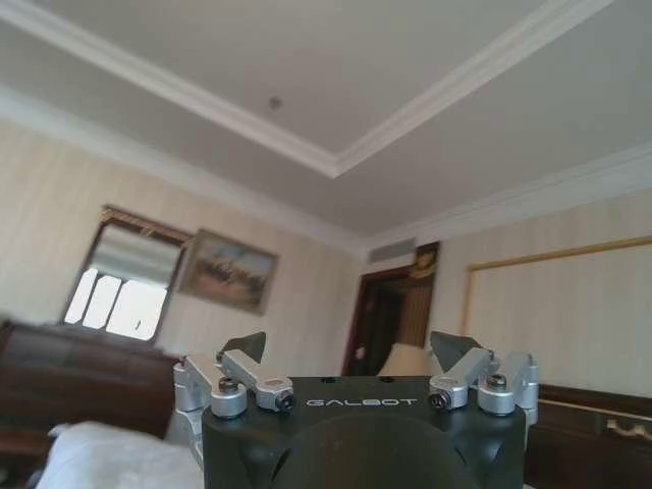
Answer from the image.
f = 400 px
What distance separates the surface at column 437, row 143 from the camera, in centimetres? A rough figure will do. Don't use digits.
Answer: two hundred fifty-five centimetres
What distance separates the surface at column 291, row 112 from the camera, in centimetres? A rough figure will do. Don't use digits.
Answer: two hundred seventy-six centimetres
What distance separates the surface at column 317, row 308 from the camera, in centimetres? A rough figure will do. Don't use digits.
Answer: four hundred seven centimetres
